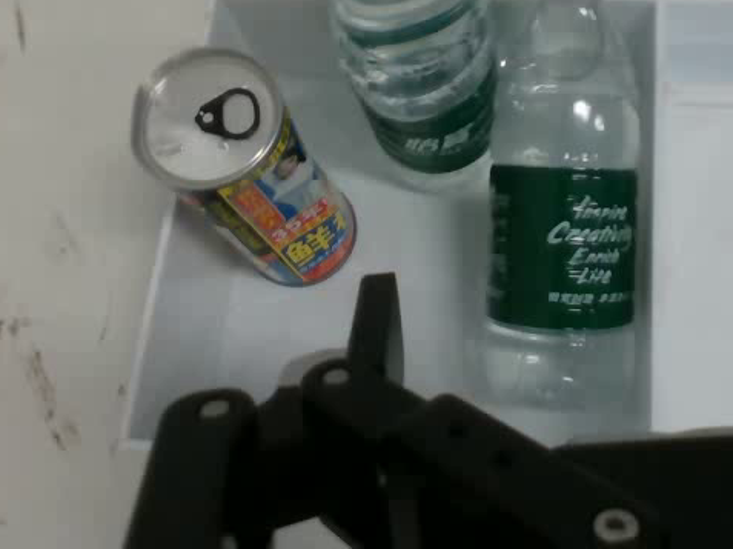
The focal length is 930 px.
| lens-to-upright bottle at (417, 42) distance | 31cm |
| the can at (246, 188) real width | 5cm |
